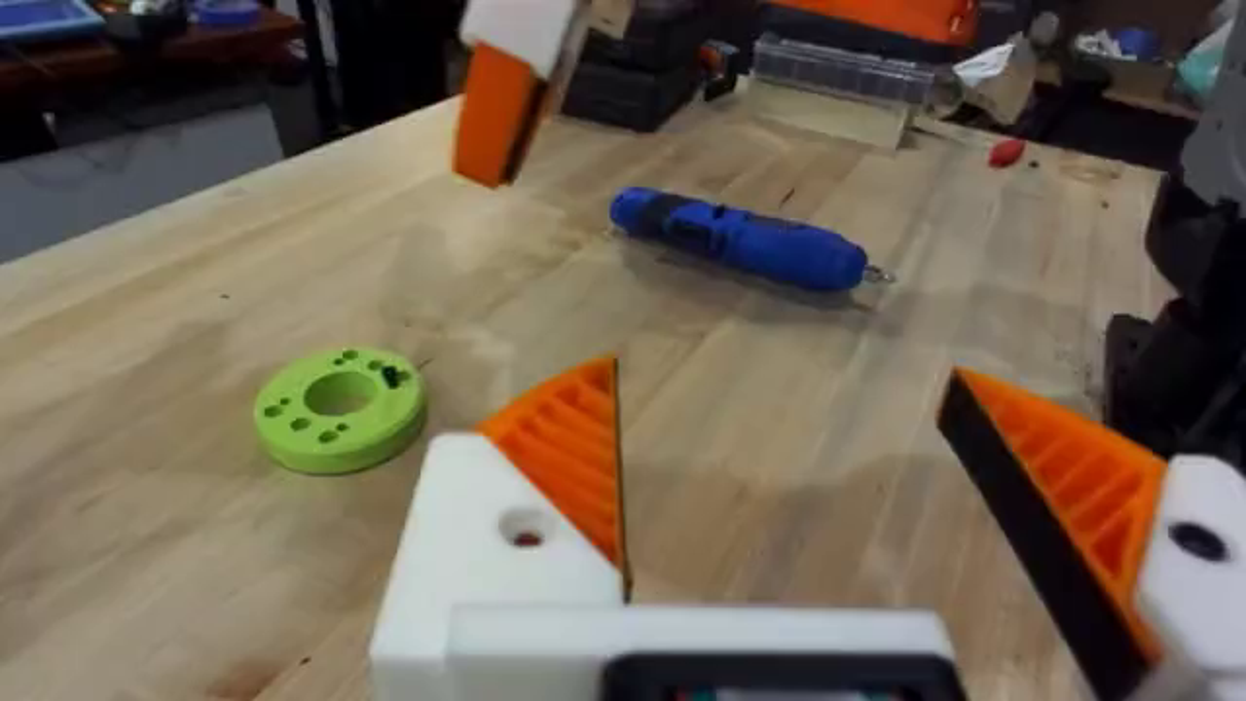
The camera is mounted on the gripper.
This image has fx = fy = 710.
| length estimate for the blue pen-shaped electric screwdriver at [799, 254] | 23.2 centimeters |
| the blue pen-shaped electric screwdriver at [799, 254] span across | 4.1 centimeters |
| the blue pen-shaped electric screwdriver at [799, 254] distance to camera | 52.3 centimeters |
